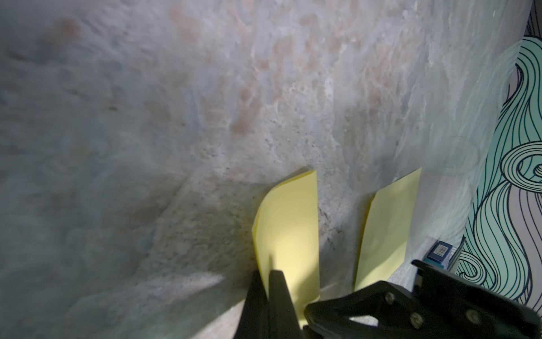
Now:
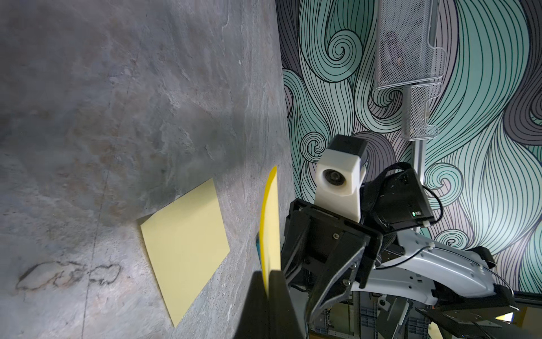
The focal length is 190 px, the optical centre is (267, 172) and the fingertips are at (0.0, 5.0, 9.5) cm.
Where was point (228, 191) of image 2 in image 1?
[425, 190]
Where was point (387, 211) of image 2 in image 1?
out of view
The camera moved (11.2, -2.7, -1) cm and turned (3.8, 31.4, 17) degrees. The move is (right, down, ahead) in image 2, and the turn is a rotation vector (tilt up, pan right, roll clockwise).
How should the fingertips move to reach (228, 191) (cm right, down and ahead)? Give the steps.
In image 1: (425, 190)
Lens distortion: small
Without the rotation = (425, 190) rotated by (-3.8, -31.4, -17) degrees = (296, 174)
Disparity in x = 296 - 228 = 68 px
Pixels from centre = 296 - 267 = 29 px
Depth = (focal length * move right - pixels from centre * move ahead) / disparity = (190 * 11.2 - 29 * (-1)) / 68 = (2128 - (-29)) / 68 = 2157 / 68 = 31.7 cm
Right of the camera ≈ -6.6 cm
Down from the camera ≈ 2.9 cm
From the fingertips = (right, down, depth) - fingertips = (-6.6, 2.9, 31.7) - (0.0, 5.0, 9.5) = (-6.6, -2.1, 22.2) cm
Would closing now pinch that exact spot? no
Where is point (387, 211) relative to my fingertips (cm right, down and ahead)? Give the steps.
In image 1: out of view, so can't triangulate
Estimated depth ≈ 24.0 cm
Right of the camera ≈ 15.1 cm
Down from the camera ≈ 4.6 cm
From the fingertips = (right, down, depth) - fingertips = (15.1, 4.6, 24.0) - (0.0, 5.0, 9.5) = (15.1, -0.4, 14.5) cm
Would closing now pinch that exact spot? no
